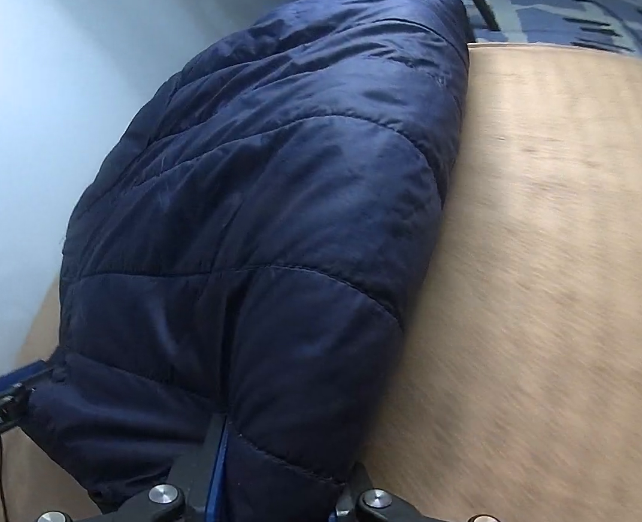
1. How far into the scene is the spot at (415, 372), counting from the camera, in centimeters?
About 13.4 cm from the camera.
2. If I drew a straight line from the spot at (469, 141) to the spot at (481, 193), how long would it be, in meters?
Around 0.045 m.
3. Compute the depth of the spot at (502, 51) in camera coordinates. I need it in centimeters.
Around 25.6 cm.
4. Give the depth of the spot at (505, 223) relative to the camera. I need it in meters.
It's about 0.158 m away.
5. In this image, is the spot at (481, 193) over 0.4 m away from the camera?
no
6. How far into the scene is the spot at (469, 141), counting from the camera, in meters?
0.201 m from the camera.
